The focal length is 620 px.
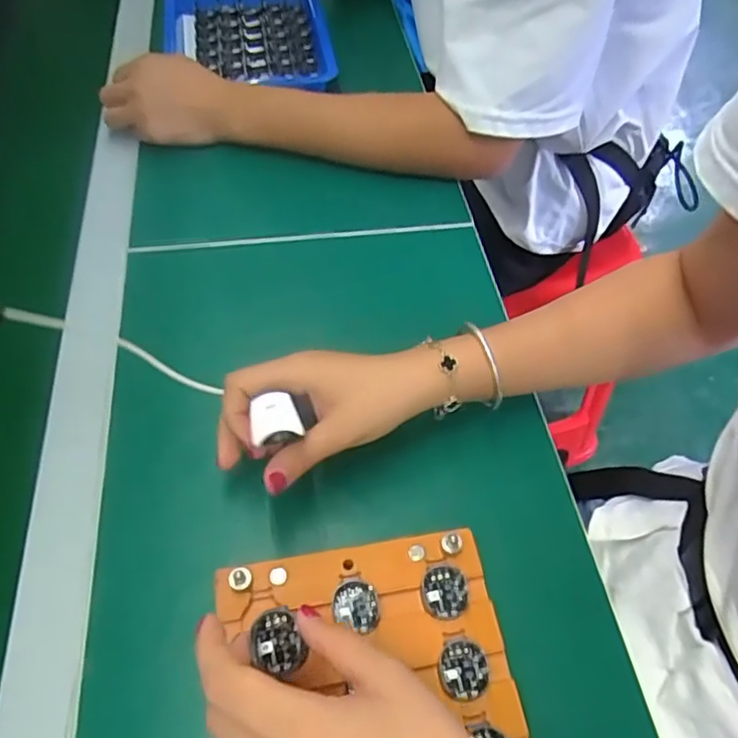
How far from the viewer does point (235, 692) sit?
24.1cm

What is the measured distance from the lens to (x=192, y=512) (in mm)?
386

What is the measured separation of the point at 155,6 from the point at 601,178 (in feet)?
2.554

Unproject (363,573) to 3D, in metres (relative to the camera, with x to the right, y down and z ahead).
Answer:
(-0.003, 0.117, 0.353)

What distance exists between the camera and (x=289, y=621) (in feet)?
0.971

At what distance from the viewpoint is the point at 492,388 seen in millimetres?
387

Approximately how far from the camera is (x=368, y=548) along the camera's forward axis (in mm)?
360

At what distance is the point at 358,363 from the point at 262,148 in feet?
0.991

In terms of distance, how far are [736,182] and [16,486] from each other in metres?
0.463

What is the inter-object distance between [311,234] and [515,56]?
8.52 inches

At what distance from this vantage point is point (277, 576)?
349 mm

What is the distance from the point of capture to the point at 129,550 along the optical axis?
14.45 inches

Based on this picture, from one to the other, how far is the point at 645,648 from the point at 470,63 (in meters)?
0.443

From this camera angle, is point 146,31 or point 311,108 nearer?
point 311,108

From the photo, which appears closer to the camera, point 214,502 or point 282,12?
point 214,502

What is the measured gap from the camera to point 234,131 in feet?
1.853

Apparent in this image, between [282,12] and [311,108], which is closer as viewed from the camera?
[311,108]

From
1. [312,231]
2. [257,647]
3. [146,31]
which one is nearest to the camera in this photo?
[257,647]

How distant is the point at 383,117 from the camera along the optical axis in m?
0.546

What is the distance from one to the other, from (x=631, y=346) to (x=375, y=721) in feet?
0.884

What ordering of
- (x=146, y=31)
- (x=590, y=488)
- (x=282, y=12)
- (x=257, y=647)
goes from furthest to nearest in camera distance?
(x=146, y=31) → (x=282, y=12) → (x=590, y=488) → (x=257, y=647)

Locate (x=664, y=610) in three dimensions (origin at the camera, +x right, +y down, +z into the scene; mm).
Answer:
(169, 138, 354)

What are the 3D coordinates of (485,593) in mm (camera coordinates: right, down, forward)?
(65, 126, 347)
